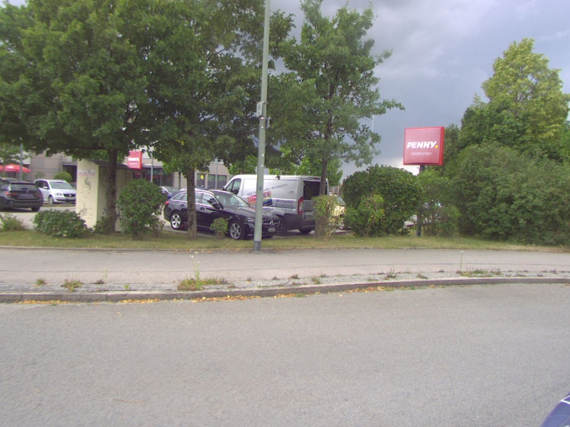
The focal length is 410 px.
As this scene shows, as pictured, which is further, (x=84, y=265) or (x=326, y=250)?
(x=326, y=250)

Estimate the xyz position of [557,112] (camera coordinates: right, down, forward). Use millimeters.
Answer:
(13561, -4911, 21590)

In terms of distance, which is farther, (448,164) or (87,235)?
(448,164)

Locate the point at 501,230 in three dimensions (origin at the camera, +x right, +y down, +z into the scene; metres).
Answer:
(6.47, 0.49, 12.95)

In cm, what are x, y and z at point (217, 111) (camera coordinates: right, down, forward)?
(-164, -239, 970)

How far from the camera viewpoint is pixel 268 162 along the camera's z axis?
10735mm

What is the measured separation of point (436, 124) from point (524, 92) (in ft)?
22.0

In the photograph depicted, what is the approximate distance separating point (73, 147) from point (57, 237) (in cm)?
357

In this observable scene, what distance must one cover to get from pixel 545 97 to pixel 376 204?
1553 centimetres

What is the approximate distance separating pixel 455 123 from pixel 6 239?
1817cm

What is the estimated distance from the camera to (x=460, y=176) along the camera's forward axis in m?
13.9

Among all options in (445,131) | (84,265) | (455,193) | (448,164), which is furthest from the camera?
(445,131)

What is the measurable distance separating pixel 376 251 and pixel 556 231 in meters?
6.24

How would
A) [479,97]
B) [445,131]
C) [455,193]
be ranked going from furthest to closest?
[479,97]
[445,131]
[455,193]

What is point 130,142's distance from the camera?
9.80m

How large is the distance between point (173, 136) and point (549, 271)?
29.8 ft

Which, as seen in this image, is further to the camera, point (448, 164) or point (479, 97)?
point (479, 97)

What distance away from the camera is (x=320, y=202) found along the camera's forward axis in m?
10.7

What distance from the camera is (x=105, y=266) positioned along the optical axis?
645cm

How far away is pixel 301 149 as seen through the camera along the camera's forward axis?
10.8 metres

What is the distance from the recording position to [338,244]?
33.1ft

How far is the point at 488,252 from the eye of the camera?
1038cm

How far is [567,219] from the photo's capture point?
40.0 feet
